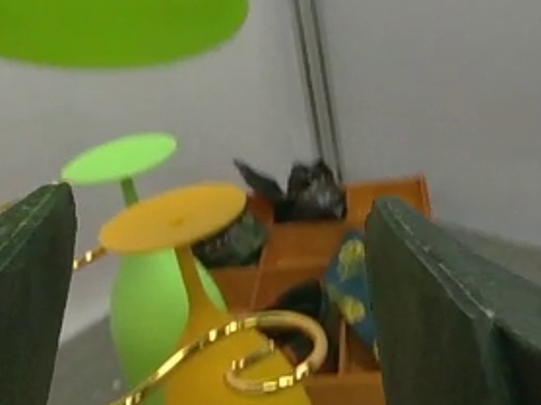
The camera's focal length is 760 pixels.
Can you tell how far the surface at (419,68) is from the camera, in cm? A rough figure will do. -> 88 cm
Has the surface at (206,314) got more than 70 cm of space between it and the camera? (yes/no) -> No
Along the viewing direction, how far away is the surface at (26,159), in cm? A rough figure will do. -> 75 cm
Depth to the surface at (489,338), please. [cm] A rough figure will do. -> 8 cm
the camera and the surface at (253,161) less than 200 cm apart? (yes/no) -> Yes
